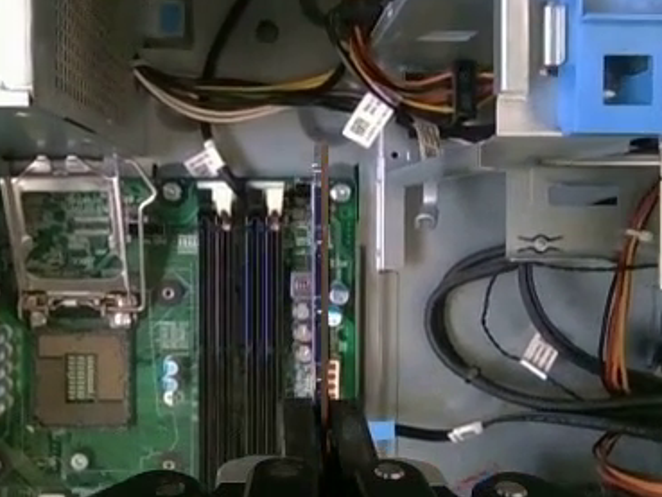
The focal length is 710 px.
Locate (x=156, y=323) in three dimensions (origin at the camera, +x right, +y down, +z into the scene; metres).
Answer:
(-0.075, 0.032, 0.301)

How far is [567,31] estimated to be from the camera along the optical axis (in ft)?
0.52

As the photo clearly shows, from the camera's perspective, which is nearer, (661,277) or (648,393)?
(661,277)

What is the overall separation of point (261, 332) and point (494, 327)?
108 millimetres

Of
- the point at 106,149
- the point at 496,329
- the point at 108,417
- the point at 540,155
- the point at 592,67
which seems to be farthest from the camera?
the point at 496,329

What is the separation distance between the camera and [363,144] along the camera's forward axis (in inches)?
11.27

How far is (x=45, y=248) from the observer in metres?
0.29

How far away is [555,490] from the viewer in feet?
0.38

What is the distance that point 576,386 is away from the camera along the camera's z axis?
1.081 feet

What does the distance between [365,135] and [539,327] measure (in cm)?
10.9

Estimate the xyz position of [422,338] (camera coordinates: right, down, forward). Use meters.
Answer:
(0.041, 0.041, 0.328)

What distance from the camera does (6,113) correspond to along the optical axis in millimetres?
166

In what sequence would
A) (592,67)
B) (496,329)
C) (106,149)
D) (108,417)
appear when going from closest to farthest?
(592,67) < (106,149) < (108,417) < (496,329)

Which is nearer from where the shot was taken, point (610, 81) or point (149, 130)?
point (610, 81)

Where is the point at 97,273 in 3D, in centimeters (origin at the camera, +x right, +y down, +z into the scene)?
(-10.0, 1.1, 29.6)

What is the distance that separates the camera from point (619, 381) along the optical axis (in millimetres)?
289

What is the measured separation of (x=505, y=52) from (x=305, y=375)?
180mm

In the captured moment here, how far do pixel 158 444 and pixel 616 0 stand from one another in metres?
0.24

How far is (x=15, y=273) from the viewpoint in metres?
0.29

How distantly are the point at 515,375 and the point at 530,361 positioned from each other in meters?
0.01

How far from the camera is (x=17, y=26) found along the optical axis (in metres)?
0.15

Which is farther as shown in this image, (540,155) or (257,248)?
(257,248)

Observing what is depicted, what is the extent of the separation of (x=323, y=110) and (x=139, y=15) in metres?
0.09
